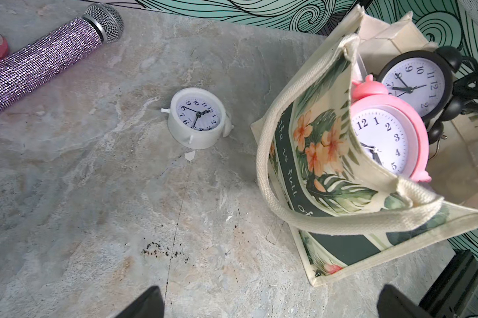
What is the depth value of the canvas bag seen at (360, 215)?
Maybe 19.9 centimeters.

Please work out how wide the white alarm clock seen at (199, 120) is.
Roughly 9.3 centimeters.

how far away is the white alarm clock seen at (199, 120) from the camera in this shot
35.3 centimeters.

